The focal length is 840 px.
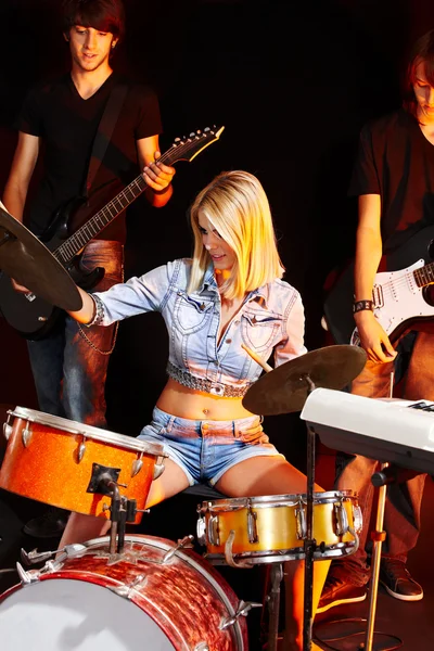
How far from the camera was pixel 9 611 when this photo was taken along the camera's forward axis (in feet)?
7.17

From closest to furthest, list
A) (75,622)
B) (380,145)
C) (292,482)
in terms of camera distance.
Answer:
(75,622) → (292,482) → (380,145)

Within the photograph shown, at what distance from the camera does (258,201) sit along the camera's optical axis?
3107 mm

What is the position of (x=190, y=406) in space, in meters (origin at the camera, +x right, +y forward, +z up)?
(-0.10, 3.06, -0.30)

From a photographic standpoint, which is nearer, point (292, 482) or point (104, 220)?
point (292, 482)

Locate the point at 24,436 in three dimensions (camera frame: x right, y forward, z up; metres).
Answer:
(-0.59, 2.57, -0.34)

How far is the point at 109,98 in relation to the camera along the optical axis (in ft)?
12.2

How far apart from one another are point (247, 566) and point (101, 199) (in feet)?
6.06

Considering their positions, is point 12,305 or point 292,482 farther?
point 12,305

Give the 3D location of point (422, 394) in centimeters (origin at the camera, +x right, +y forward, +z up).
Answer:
(87, 354, -29)

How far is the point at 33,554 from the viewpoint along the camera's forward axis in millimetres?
2404

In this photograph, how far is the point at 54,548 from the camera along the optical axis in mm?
3701

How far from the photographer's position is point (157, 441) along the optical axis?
303 centimetres

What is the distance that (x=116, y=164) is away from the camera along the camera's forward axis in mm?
3697

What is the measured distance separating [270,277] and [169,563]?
1220 millimetres

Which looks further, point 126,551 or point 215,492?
point 215,492

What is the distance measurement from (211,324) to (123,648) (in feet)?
4.41

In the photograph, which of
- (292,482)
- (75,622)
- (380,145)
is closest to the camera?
(75,622)

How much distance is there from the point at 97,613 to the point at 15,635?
0.74 feet

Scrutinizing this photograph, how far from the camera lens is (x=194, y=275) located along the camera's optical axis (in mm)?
3154

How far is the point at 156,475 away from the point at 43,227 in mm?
1592

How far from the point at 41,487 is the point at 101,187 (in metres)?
1.60

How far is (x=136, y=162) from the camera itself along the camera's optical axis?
3697mm
